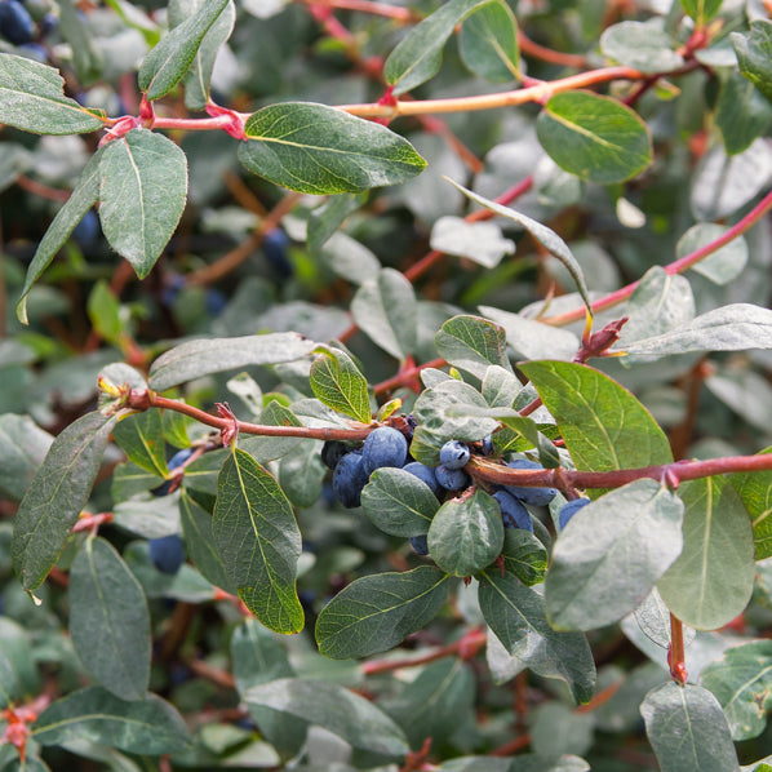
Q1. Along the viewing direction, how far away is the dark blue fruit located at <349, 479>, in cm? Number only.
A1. 30.1

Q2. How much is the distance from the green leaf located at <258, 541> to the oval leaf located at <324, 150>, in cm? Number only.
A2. 9.8

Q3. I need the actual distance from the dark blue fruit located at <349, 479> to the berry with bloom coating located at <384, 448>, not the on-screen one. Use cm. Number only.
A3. 1.5

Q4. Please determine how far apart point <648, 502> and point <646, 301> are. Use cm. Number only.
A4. 9.5

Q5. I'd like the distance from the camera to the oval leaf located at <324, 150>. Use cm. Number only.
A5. 30.2

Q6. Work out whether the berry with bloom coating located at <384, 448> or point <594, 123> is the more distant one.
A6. point <594, 123>

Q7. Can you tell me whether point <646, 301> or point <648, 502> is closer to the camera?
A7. point <648, 502>

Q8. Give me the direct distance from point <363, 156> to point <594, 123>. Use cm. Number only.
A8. 10.8

